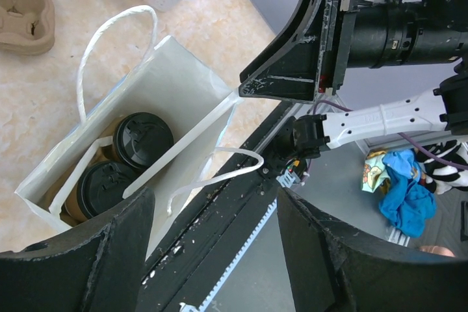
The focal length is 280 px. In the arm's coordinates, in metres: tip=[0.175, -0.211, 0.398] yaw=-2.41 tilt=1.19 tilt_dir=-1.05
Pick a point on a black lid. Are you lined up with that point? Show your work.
Black lid: at (143, 138)
Going straight down, the gripper lands at: (108, 220)
Offset right in the picture ≈ 0.021 m
Offset up in the picture ≈ 0.114 m
Picture right, in the arm's axes = (cos(yaw), sin(yaw)) = (cos(-2.41), sin(-2.41)) = (-0.744, -0.668)
Picture up, in the arm's axes = (-sin(yaw), cos(yaw)) = (0.668, -0.744)
Move = offset right × picture right + offset up × picture up = 0.021 × (-0.744, -0.668) + 0.114 × (0.668, -0.744) = (0.061, -0.099) m
New position = tip + move = (0.175, -0.211) + (0.061, -0.099) = (0.236, -0.310) m
Distance to move = √(0.061² + (-0.099)²) = 0.116 m
Lined up (within 0.02 m)? 0.116 ≥ 0.02, so no
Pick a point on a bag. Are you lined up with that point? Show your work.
Bag: at (170, 88)
Going straight down, the gripper lands at: (108, 220)
Offset right in the picture ≈ 0.036 m
Offset up in the picture ≈ 0.166 m
Picture right, in the arm's axes = (cos(yaw), sin(yaw)) = (cos(-2.41), sin(-2.41)) = (-0.744, -0.668)
Picture up, in the arm's axes = (-sin(yaw), cos(yaw)) = (0.668, -0.744)
Move = offset right × picture right + offset up × picture up = 0.036 × (-0.744, -0.668) + 0.166 × (0.668, -0.744) = (0.084, -0.148) m
New position = tip + move = (0.175, -0.211) + (0.084, -0.148) = (0.259, -0.359) m
Distance to move = √(0.084² + (-0.148)²) = 0.170 m
Lined up (within 0.02 m)? 0.170 ≥ 0.02, so no
